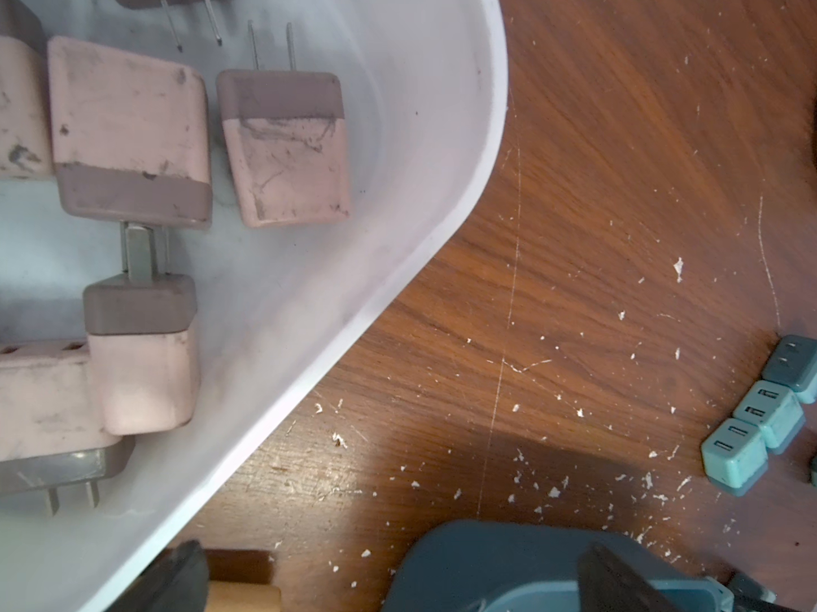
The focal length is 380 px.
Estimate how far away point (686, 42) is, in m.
0.21
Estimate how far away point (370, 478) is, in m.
0.21
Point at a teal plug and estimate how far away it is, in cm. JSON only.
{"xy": [769, 408], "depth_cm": 30.8}
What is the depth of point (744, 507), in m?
0.38
